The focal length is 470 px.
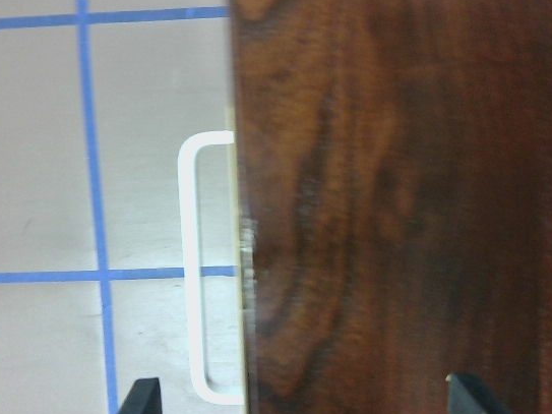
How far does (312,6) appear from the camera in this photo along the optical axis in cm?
22.9

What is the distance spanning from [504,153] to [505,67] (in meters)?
0.041

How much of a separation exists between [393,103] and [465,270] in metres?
0.090

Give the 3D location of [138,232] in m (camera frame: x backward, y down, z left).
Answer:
(-0.443, 0.024, 0.130)

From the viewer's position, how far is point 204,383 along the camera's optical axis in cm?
45.4

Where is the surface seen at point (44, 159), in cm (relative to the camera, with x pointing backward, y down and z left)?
(-43.9, -4.5, 21.8)

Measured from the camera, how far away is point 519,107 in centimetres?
23.3

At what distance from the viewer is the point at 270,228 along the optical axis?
0.235 m

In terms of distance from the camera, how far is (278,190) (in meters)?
0.233

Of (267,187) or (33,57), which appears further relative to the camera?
(33,57)

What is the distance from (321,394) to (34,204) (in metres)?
0.337

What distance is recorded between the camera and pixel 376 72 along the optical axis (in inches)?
9.10

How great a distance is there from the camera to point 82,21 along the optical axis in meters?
0.431

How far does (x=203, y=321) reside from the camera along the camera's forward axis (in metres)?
0.449

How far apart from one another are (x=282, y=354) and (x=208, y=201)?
0.227 m

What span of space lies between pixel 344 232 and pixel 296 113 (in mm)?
63

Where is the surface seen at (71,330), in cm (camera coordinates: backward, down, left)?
(-45.0, 11.9, 19.8)

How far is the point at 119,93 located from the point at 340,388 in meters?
0.329

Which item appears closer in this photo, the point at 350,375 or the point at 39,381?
the point at 350,375

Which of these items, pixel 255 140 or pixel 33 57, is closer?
pixel 255 140

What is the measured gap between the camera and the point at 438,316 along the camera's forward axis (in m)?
0.239
